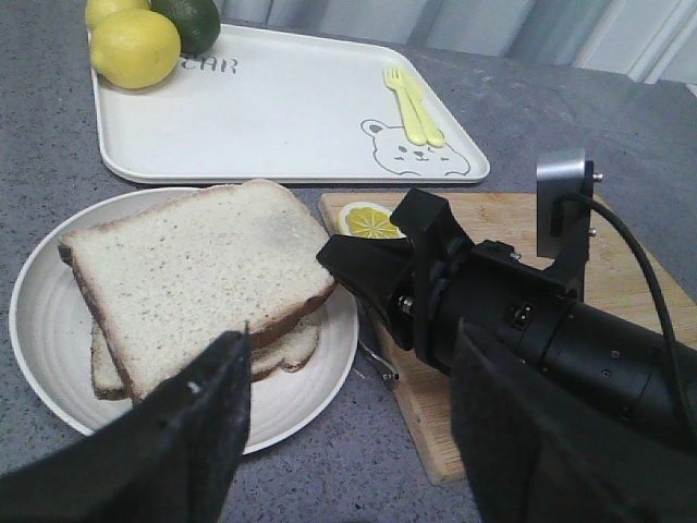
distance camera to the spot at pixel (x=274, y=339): 12.5 in
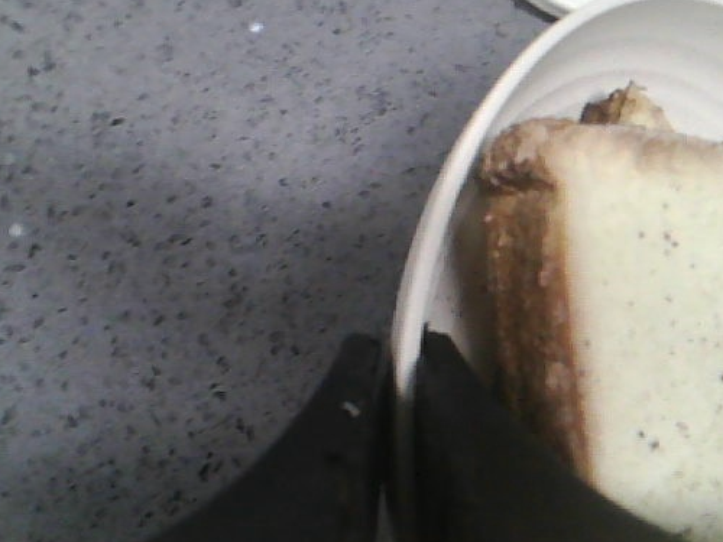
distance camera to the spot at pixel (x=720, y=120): 6.9 in
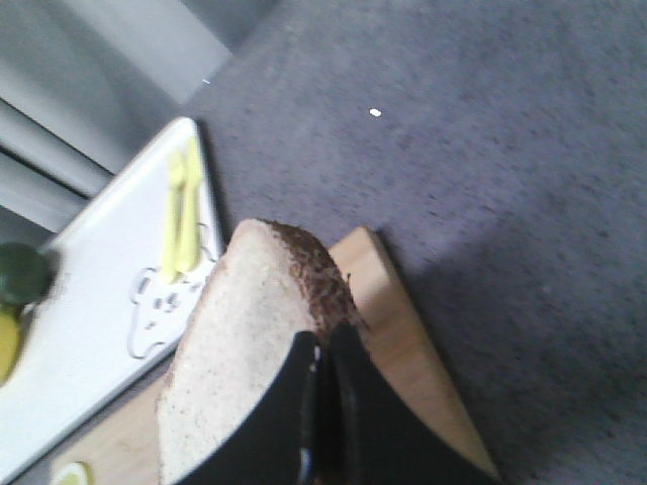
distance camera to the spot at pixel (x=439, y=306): 10.2 in
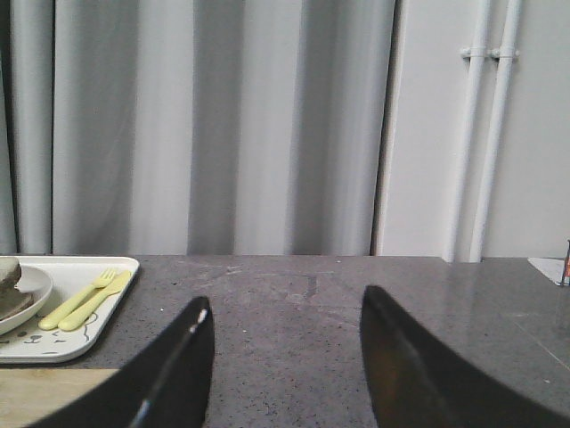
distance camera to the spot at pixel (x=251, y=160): 30.3 in
